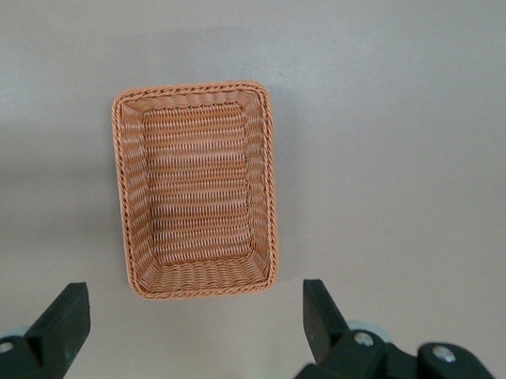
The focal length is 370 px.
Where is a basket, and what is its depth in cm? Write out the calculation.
Position in the image: (194, 144)
Opposite edges: (189, 86), (205, 294)
Span in the image = √((205 - 189)² + (294 - 86)²) = 209 px
True span ≈ 33.8 cm
Distance from the camera = focal length · true span / span in the image = 370 · 33.8 / 209 = 59.8 cm
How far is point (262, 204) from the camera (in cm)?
59.5
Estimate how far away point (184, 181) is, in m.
0.627
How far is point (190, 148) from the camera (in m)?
0.619
